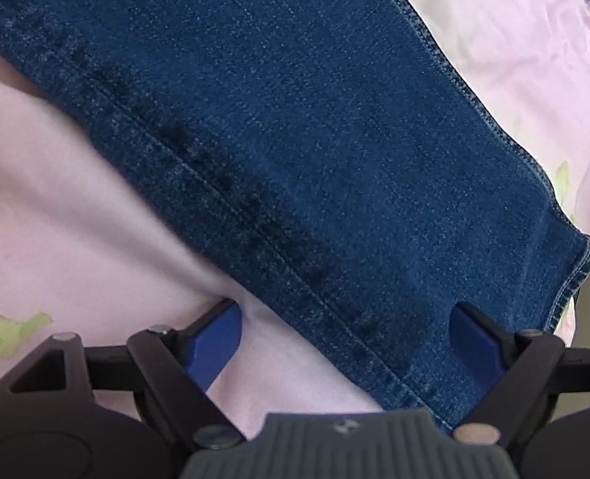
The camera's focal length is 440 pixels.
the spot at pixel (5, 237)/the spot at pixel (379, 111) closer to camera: The spot at pixel (5, 237).
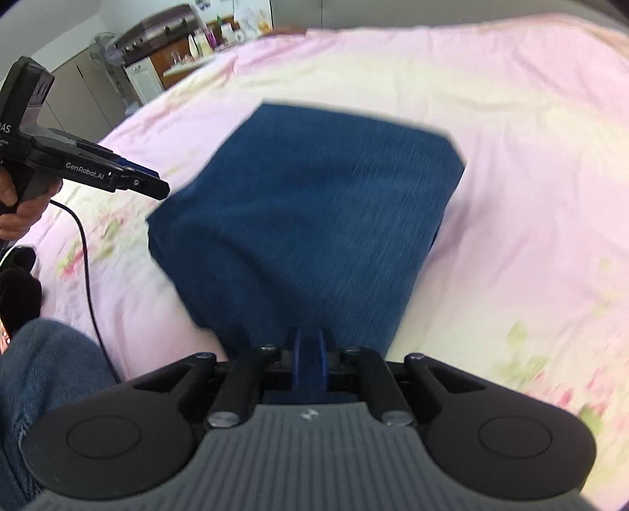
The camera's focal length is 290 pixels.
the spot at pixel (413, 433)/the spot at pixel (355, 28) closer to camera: The spot at pixel (413, 433).
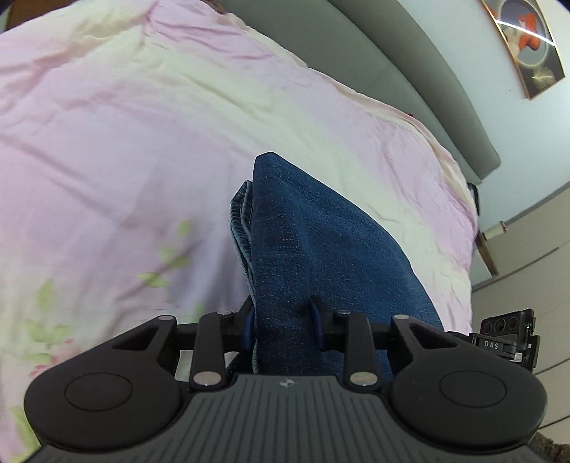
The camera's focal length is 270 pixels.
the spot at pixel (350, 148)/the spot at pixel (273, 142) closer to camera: The spot at pixel (273, 142).
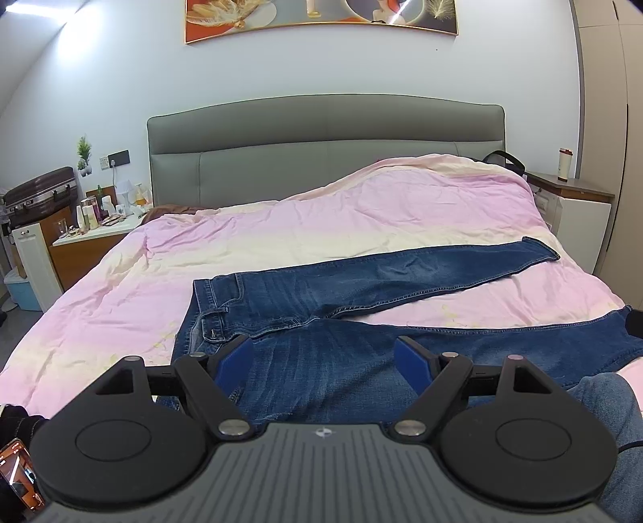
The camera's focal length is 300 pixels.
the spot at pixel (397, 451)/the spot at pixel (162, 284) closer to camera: The spot at pixel (397, 451).
